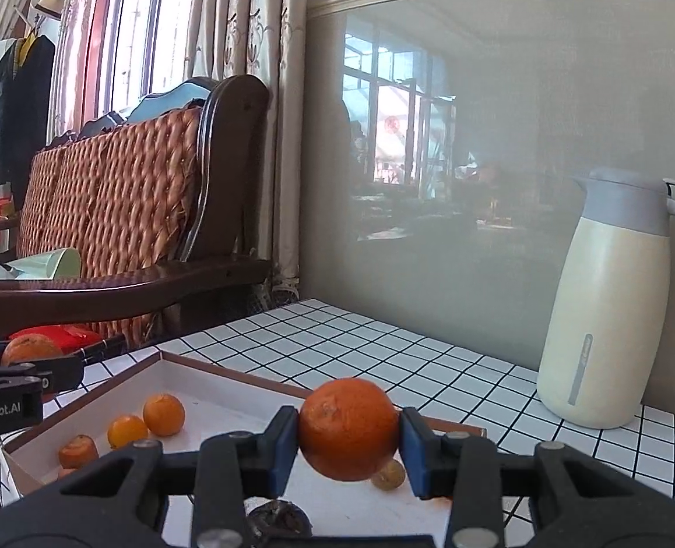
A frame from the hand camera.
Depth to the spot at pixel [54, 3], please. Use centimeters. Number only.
163.2

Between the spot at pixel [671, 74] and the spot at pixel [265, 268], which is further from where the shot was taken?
spot at pixel [265, 268]

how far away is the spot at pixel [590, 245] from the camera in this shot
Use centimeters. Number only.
38.8

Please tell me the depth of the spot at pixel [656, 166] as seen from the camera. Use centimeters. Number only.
42.2

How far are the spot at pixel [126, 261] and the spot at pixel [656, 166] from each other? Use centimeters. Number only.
90.2

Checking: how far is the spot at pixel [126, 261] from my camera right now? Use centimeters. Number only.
79.9

